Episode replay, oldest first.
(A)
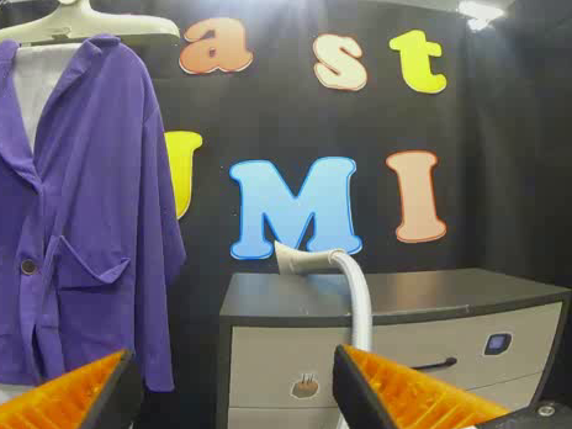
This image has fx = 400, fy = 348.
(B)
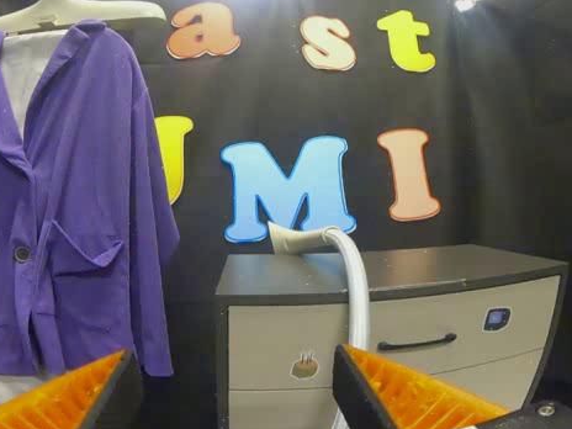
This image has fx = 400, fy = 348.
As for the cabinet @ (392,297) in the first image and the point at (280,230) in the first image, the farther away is the point at (280,230) in the first image.
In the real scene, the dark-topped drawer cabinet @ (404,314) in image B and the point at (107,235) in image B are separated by 38.3 centimeters, point to point.
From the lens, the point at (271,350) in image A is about 45.3 centimeters away.
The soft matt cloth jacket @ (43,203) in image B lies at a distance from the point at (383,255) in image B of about 54.5 centimeters.
